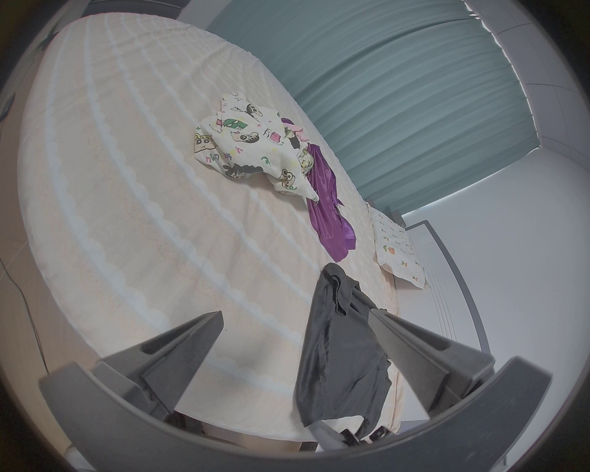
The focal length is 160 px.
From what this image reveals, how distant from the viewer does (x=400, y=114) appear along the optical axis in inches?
40.91

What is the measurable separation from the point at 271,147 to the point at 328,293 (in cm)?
30.1

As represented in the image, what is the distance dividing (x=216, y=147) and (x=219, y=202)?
0.09 meters

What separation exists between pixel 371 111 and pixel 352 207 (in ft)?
3.51

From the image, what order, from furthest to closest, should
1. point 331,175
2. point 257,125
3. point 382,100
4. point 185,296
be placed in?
point 382,100 → point 331,175 → point 257,125 → point 185,296

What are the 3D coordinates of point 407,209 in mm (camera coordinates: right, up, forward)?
(1270, 301, 1538)

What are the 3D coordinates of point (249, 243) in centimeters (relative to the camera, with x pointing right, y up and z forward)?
(-6.6, -1.1, 23.0)

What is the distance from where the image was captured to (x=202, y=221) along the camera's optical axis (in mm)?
184

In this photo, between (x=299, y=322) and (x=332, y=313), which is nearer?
(x=299, y=322)

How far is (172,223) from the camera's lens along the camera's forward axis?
6.02 inches

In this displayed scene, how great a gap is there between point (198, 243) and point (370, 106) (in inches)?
66.37

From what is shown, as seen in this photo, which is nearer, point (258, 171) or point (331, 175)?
point (258, 171)

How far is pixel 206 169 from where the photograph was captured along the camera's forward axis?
0.700 ft

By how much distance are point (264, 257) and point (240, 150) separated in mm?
167

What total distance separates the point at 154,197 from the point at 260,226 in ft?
0.52

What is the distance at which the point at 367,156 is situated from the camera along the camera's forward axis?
4.508ft

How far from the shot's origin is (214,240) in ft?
0.62

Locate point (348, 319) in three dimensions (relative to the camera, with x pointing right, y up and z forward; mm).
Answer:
(136, -208, 356)

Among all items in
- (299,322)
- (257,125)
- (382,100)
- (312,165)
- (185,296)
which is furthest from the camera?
(382,100)

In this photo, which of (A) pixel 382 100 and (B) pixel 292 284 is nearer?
(B) pixel 292 284

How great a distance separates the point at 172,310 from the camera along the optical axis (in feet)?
0.40

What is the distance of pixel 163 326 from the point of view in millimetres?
109

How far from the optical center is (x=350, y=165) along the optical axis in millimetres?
1479
